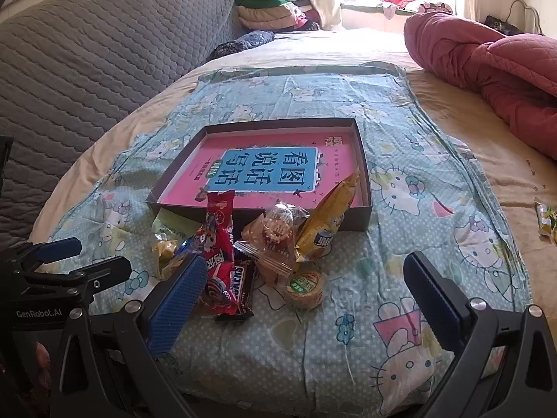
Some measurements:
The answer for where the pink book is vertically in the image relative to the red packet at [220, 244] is up.
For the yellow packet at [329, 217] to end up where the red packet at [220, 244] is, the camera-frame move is 10.0 centimeters to the left, 2.4 centimeters down and 2.0 centimeters back.
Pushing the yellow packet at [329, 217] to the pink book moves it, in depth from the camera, farther
